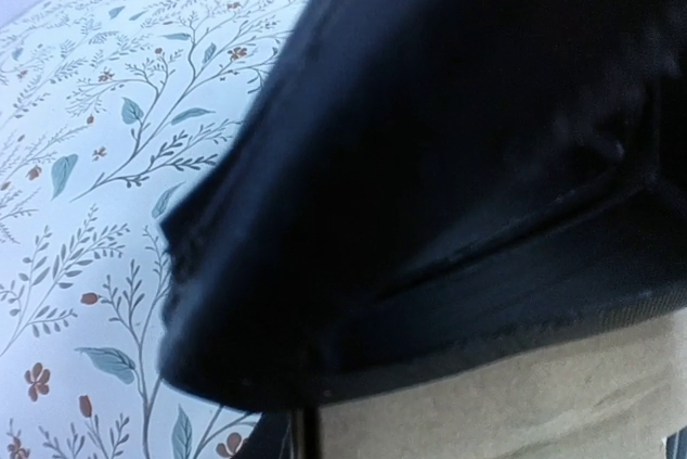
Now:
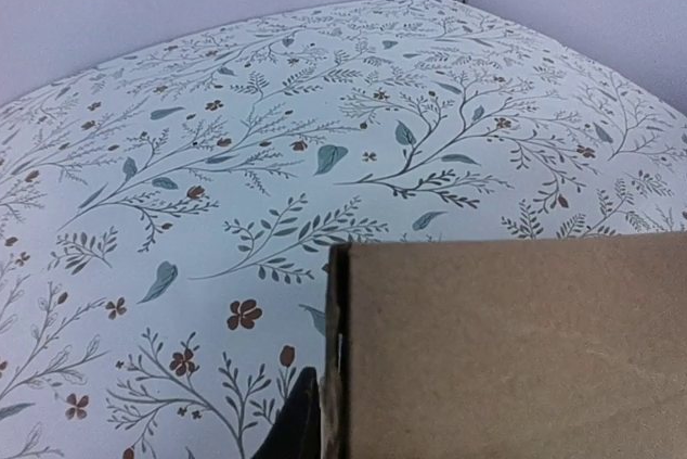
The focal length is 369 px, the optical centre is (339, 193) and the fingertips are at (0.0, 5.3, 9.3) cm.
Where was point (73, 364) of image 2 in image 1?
out of view
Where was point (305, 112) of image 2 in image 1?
[35, 130]
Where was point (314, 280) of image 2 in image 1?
[79, 317]
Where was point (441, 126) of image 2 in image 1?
[169, 84]
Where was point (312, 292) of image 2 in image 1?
[81, 331]
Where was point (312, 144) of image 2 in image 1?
[45, 165]
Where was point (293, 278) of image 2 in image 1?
[60, 324]
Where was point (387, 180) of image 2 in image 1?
[119, 173]
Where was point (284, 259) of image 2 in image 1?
[48, 307]
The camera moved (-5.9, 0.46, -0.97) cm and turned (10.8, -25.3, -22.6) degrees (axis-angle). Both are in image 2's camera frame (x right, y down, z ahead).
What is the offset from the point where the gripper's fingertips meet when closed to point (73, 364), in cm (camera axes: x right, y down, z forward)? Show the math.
In image 1: out of view, so can't triangulate
Estimated depth ~ 13.2 cm
Right of the camera ~ -12.7 cm
Down from the camera ~ 8.2 cm
From the fingertips = (right, down, depth) - fingertips = (-12.7, 8.2, 13.2) - (0.0, 5.3, 9.3) = (-12.7, 2.9, 3.9) cm
Would closing now pinch that exact spot? no
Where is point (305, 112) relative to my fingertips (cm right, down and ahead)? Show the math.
In image 1: (35, 130)
Lens distortion: too large to triangulate
Estimated depth ~ 28.8 cm
Right of the camera = (x - centre x) * depth / focal length = (305 - 339) * 28.8 / 369 = -2.7 cm
Down from the camera = (y - centre y) * depth / focal length = (112 - 193) * 28.8 / 369 = -6.3 cm
From the fingertips = (right, down, depth) - fingertips = (-2.7, -6.3, 28.8) - (0.0, 5.3, 9.3) = (-2.7, -11.6, 19.5) cm
Would closing now pinch that exact spot? no
